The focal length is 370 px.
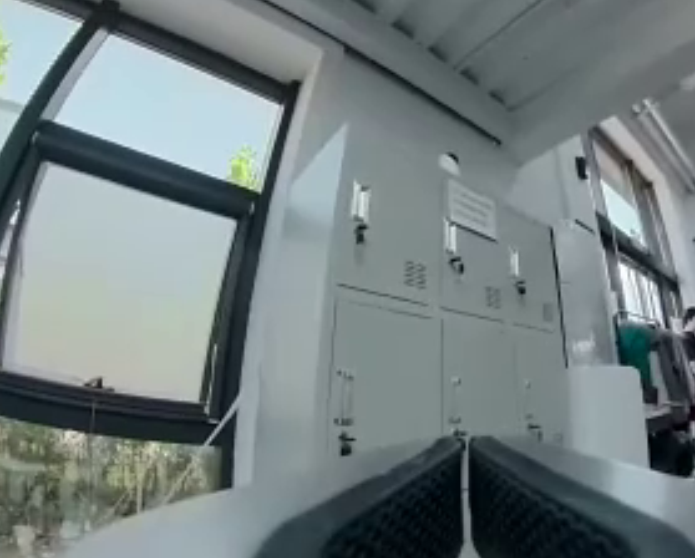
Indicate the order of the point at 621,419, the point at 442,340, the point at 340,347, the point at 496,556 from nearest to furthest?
the point at 496,556, the point at 340,347, the point at 442,340, the point at 621,419

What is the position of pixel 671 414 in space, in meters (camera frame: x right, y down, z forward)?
(1.882, 0.887, 1.663)

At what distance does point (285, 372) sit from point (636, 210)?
548.7 cm

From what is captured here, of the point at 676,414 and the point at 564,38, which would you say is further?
the point at 676,414

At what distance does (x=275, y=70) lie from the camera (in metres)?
1.688

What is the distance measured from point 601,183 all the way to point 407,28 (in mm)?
3354

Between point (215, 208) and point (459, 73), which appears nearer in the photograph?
point (215, 208)

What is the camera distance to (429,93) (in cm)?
181.3

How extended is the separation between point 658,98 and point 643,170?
134.8cm

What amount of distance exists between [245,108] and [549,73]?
162.5 cm

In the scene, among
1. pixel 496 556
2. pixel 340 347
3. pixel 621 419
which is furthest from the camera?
pixel 621 419

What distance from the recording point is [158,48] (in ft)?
5.034

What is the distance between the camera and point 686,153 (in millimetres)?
4536

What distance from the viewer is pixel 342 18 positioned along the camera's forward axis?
4.925ft

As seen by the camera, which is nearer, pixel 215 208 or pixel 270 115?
pixel 215 208

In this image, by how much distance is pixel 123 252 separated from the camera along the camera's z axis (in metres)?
1.379

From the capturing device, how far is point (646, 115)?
3.943 m

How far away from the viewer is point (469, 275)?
1008mm

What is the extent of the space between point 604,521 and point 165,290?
5.099ft

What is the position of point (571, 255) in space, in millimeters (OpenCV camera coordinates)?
(916, -92, 1365)

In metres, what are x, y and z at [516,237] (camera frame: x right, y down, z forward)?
(0.564, -0.138, 1.173)

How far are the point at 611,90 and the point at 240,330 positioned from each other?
2008mm

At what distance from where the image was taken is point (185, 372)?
55.51 inches
